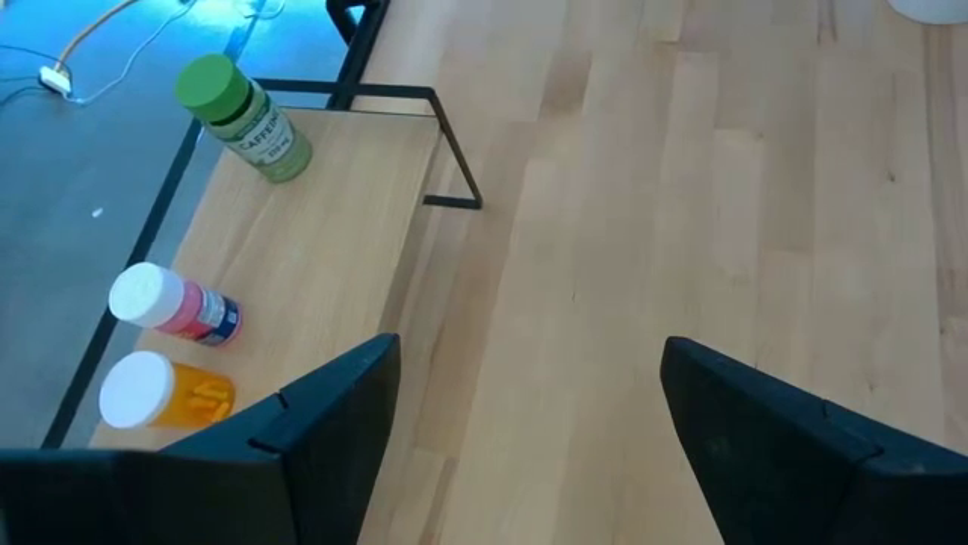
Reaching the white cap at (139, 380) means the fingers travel 21.8cm to the left, 10.1cm down and 15.3cm forward.
